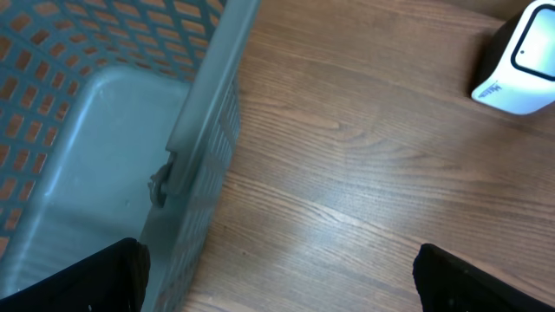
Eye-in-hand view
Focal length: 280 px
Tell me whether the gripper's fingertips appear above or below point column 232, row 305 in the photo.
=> above
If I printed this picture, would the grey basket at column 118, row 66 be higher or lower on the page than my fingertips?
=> higher
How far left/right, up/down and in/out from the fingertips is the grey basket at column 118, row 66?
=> left: 22.8 centimeters, up: 1.4 centimeters and forward: 34.2 centimeters
